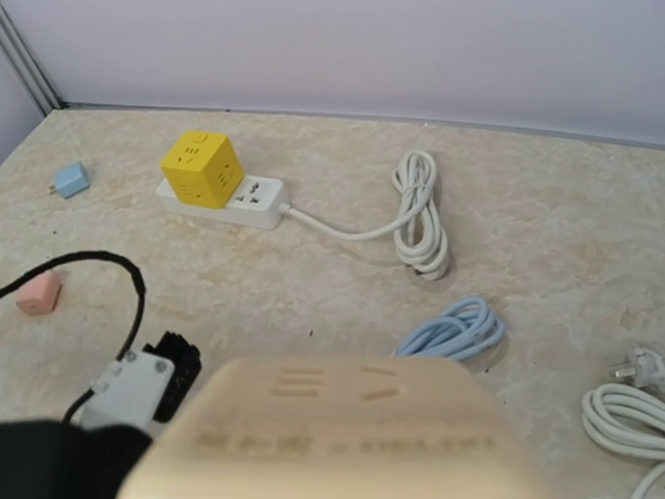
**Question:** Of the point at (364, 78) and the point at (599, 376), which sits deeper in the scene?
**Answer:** The point at (364, 78)

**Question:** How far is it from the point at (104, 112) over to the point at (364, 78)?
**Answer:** Approx. 45.9 cm

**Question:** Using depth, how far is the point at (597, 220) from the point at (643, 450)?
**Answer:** Approx. 23.9 cm

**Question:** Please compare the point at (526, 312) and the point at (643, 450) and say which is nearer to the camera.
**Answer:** The point at (643, 450)

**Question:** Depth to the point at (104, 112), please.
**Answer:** Approx. 83.8 cm

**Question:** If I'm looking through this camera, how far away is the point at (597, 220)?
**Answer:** Approx. 49.6 cm

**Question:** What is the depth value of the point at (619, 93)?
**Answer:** Approx. 53.8 cm

